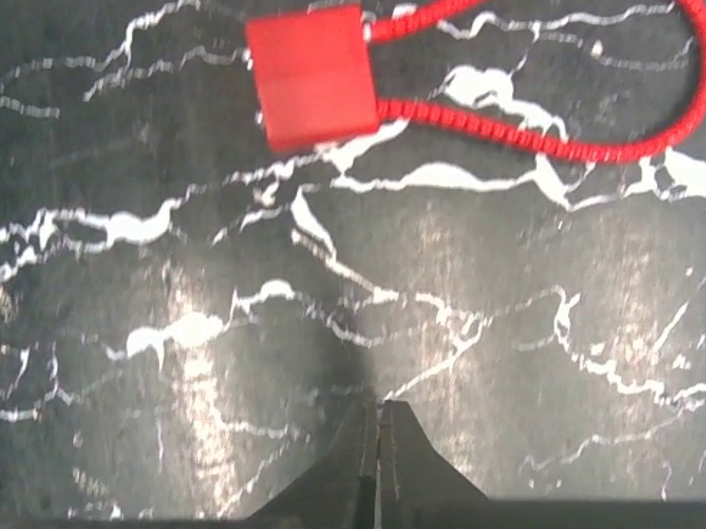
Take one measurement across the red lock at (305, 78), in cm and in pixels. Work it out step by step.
Real size ~ 2.9 cm
Endpoints: (257, 87), (369, 67)
Size in pixels = sqrt((369 - 257)**2 + (87 - 67)**2) = 114 px
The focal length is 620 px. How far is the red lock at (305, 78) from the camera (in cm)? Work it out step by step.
Distance = focal length * real size / size in pixels = 620 * 2.9 / 114 = 15.8 cm
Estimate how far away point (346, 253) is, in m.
0.188
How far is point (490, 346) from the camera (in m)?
0.196
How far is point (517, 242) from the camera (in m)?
0.192
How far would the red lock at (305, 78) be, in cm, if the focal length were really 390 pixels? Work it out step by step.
Distance = focal length * real size / size in pixels = 390 * 2.9 / 114 = 9.9 cm
